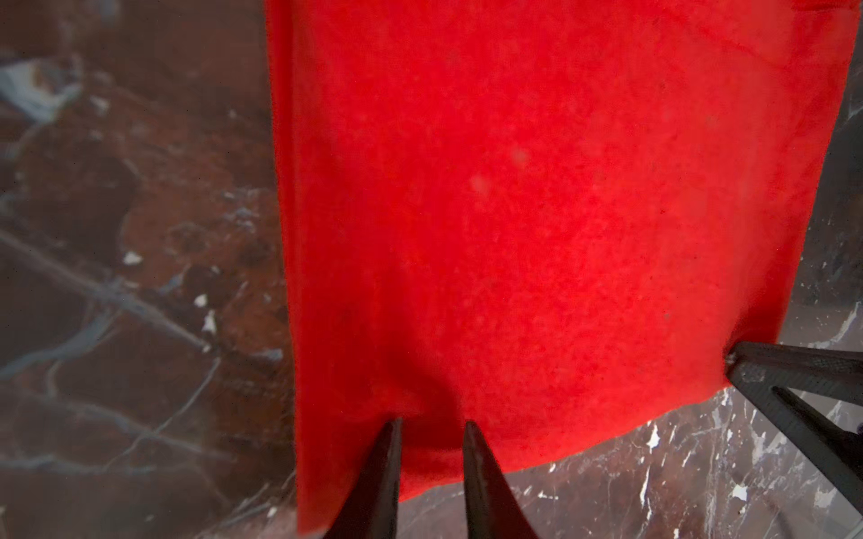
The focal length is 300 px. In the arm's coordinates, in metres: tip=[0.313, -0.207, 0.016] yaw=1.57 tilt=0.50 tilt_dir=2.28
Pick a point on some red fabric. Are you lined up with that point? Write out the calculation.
Red fabric: at (549, 169)
Spot straight below the gripper: (422, 434)
Error right in the image ≈ 0.042 m
Error up in the image ≈ 0.079 m
Image right, in the arm's axes = (cos(yaw), sin(yaw)) = (cos(1.57), sin(1.57)) = (0.001, 1.000)
Image up, in the arm's axes = (-sin(yaw), cos(yaw)) = (-1.000, 0.001)
Move = error right · image right + error up · image up = 0.042 · (0.001, 1.000) + 0.079 · (-1.000, 0.001) = (-0.079, 0.042) m
Target = tip + move = (0.313, -0.207) + (-0.079, 0.042) = (0.234, -0.165) m
Distance to move = √((-0.079)² + 0.042²) = 0.089 m
Lined up (within 0.02 m)? 0.089 ≥ 0.02, so no
